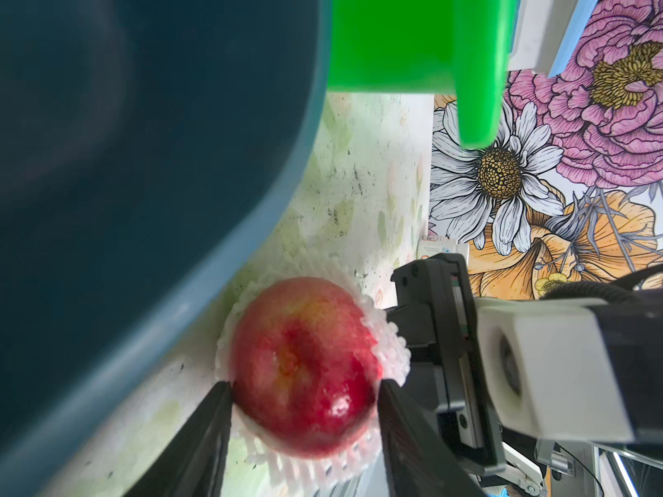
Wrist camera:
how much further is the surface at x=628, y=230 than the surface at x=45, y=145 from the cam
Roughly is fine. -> The surface at x=628, y=230 is 50 cm farther back.
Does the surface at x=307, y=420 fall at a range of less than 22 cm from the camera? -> yes
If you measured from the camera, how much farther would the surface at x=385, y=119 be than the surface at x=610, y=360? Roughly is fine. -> 23 cm, approximately.
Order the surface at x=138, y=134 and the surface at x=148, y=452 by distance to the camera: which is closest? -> The surface at x=138, y=134, I think.
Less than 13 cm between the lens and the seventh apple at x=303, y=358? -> yes
